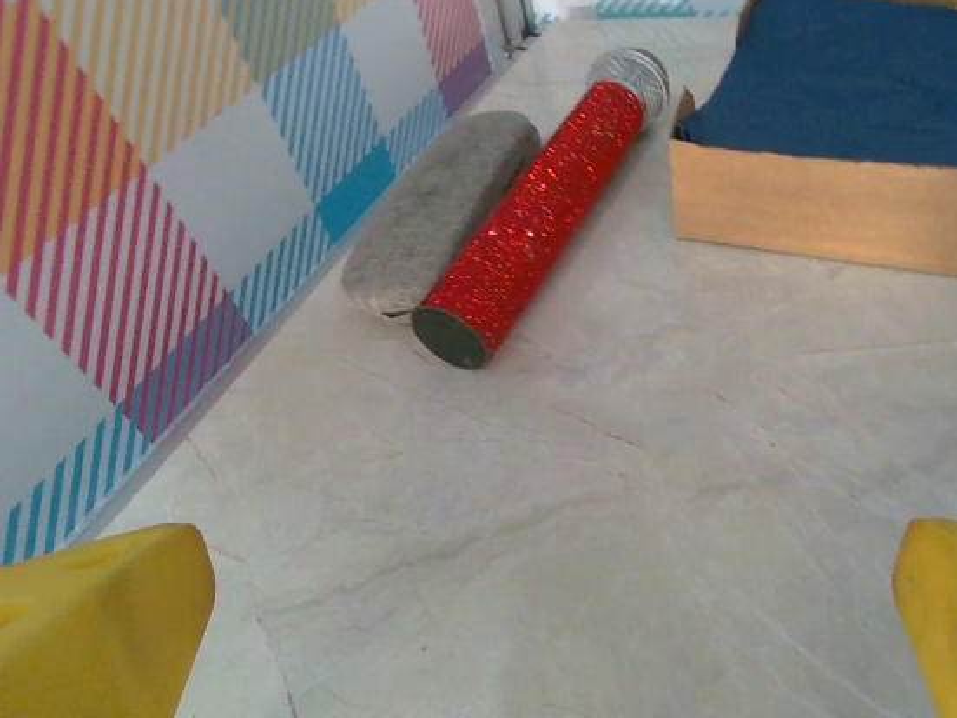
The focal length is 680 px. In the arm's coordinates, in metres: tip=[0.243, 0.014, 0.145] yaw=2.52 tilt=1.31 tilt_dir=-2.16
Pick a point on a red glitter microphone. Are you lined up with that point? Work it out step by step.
Red glitter microphone: pixel (469, 313)
Going straight down, the gripper lands: below the picture
Gap right in the picture: about -0.046 m
Gap up in the picture: about 0.164 m
Picture right, in the arm's axes = (cos(yaw), sin(yaw)) = (cos(2.52), sin(2.52)) = (-0.813, 0.582)
Picture up, in the arm's axes = (-sin(yaw), cos(yaw)) = (-0.582, -0.813)
Move = gap right * picture right + gap up * picture up = -0.046 * (-0.813, 0.582) + 0.164 * (-0.582, -0.813) = (-0.058, -0.160) m
Goal = tip + move = (0.243, 0.014) + (-0.058, -0.160) = (0.185, -0.146) m
Distance to move = sqrt((-0.058)^2 + (-0.160)^2) = 0.170 m
Lined up (within 0.02 m)? 0.170 >= 0.02, so no
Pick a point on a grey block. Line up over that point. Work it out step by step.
Grey block: pixel (435, 209)
Going straight down, the gripper lands: below the picture
Gap right in the picture: about -0.068 m
Gap up in the picture: about 0.238 m
Picture right, in the arm's axes = (cos(yaw), sin(yaw)) = (cos(2.52), sin(2.52)) = (-0.813, 0.582)
Picture up, in the arm's axes = (-sin(yaw), cos(yaw)) = (-0.582, -0.813)
Move = gap right * picture right + gap up * picture up = -0.068 * (-0.813, 0.582) + 0.238 * (-0.582, -0.813) = (-0.083, -0.233) m
Goal = tip + move = (0.243, 0.014) + (-0.083, -0.233) = (0.160, -0.219) m
Distance to move = sqrt((-0.083)^2 + (-0.233)^2) = 0.247 m
Lined up before the move (within 0.02 m)? 0.247 >= 0.02, so no
